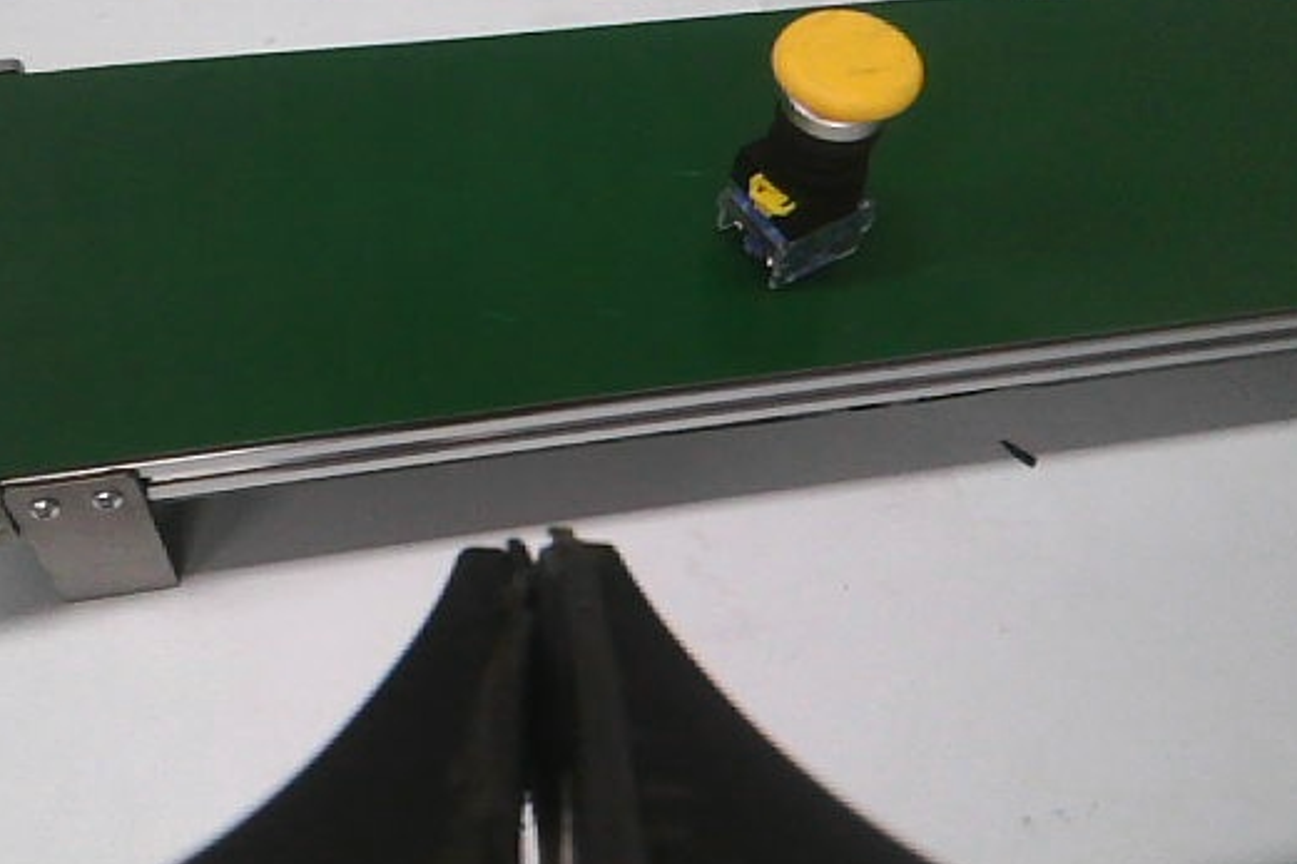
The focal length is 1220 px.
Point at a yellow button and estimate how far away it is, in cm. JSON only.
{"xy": [845, 63], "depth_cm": 31.9}
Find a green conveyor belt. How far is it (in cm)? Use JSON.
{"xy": [11, 275], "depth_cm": 34.9}
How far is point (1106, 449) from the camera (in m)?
0.417
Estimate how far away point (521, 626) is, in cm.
10.3
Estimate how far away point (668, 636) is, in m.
0.097
